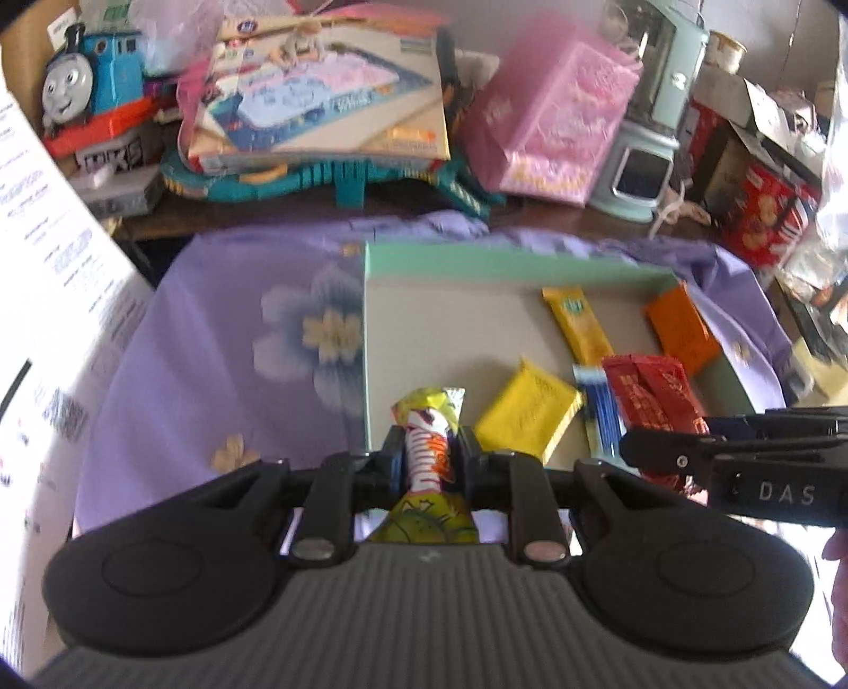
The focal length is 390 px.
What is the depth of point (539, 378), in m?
0.324
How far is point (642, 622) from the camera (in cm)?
3.9
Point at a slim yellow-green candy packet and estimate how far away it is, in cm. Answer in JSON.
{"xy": [427, 424], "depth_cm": 13.6}
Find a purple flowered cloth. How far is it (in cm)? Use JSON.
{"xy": [211, 361], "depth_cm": 30.8}
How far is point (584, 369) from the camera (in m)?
0.358
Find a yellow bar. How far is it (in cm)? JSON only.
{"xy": [527, 419], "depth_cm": 29.7}
